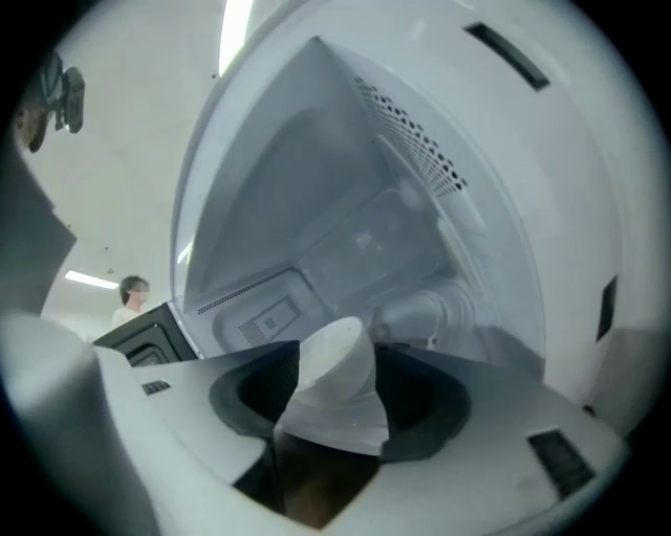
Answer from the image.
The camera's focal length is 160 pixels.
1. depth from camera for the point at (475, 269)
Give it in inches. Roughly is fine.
Around 3in.
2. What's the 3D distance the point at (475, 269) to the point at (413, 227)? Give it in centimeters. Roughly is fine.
I'd say 20cm.
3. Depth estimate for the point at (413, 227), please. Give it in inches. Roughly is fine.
Depth: 10in.
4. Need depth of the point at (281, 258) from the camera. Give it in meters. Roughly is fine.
Around 0.28m.
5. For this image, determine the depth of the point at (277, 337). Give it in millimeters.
272mm.
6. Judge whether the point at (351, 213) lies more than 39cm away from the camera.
no
